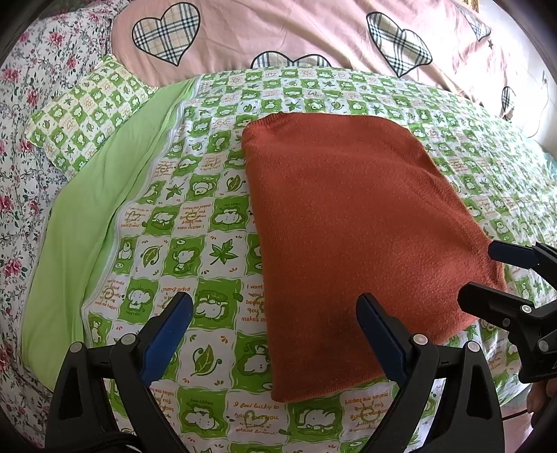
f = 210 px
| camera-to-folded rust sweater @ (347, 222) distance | 17.5 centimetres |
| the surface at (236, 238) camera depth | 21.0 centimetres |
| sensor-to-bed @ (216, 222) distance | 22.2 centimetres |
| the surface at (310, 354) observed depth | 12.3 centimetres |
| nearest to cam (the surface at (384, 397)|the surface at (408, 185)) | The surface at (384, 397) |
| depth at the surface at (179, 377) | 13.1 centimetres |
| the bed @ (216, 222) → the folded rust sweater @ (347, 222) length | 13.2 centimetres |
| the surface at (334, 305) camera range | 13.8 centimetres |
